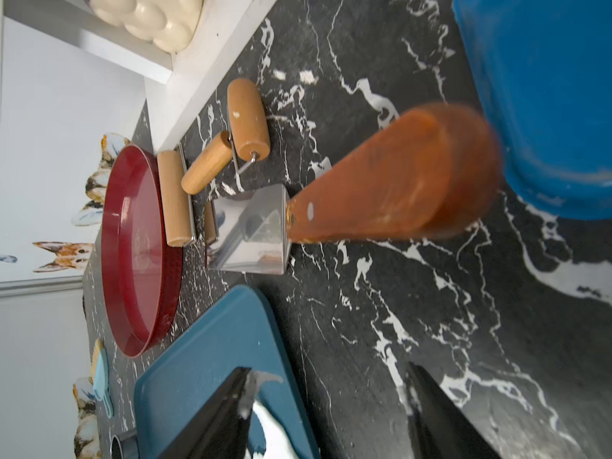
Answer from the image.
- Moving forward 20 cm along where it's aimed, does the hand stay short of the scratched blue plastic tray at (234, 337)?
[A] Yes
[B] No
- B
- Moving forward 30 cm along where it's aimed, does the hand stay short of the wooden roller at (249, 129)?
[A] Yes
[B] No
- B
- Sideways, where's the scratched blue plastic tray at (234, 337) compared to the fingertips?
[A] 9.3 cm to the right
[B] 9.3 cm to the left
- B
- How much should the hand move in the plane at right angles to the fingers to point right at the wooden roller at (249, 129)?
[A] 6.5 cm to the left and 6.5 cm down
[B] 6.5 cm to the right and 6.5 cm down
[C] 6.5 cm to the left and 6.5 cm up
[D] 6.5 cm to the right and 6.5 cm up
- C
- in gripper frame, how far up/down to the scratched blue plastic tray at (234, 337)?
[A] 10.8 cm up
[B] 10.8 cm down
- B
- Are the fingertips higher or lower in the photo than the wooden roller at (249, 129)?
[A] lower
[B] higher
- A
